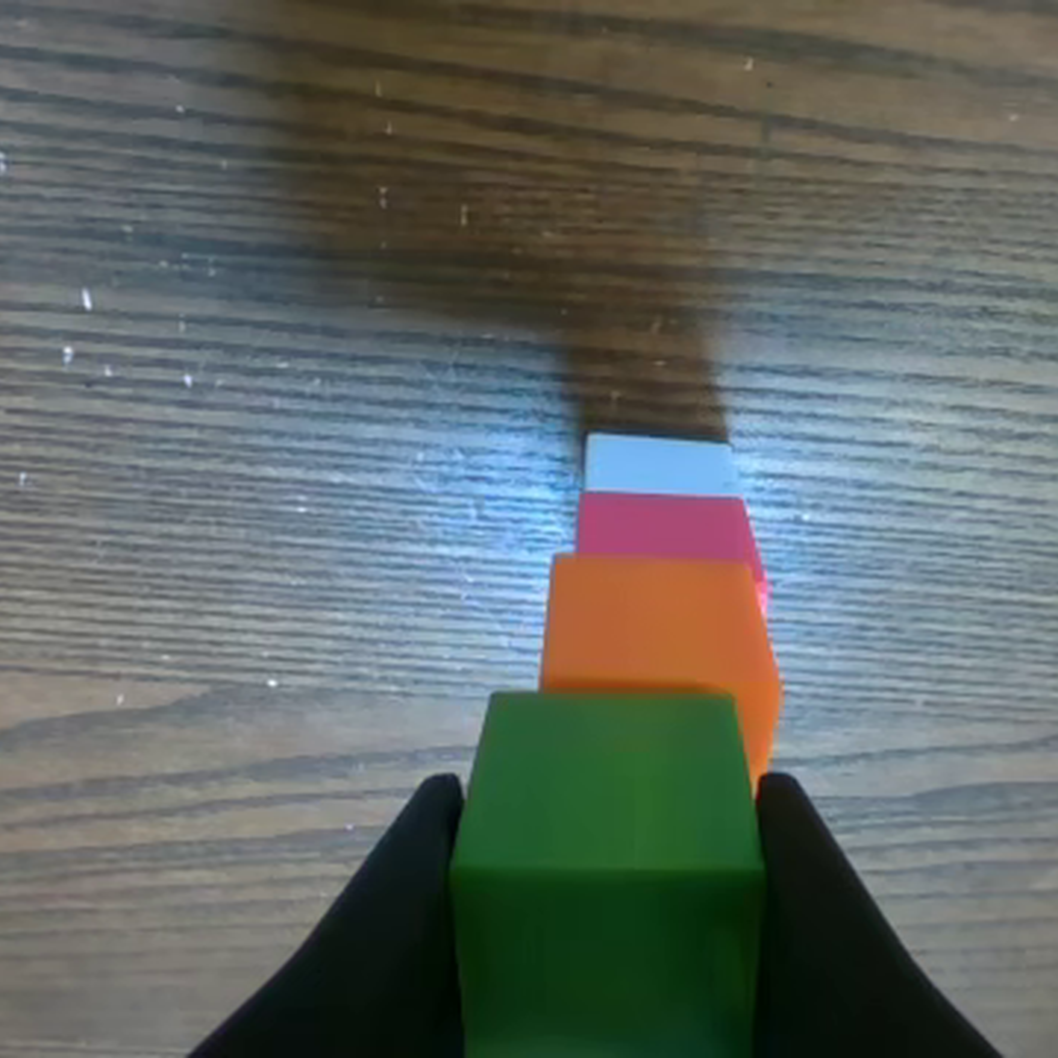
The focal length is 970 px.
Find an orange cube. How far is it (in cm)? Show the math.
Position in the image: (656, 621)
Edge pixels: (546, 651), (777, 674)
Size in pixels = sqrt((777 - 546)**2 + (674 - 651)**2) = 232 px
Physical size ~ 2.6 cm
Distance = focal length * physical size / size in pixels = 970 * 2.6 / 232 = 10.9 cm
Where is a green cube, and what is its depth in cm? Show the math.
Position in the image: (606, 853)
Edge pixels: (451, 875), (762, 875)
Size in pixels = 762 - 451 = 311 px
Physical size ~ 2.6 cm
Distance = focal length * physical size / size in pixels = 970 * 2.6 / 311 = 8.1 cm
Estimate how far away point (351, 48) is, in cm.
14.2
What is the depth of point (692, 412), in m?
0.168
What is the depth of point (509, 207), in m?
0.152
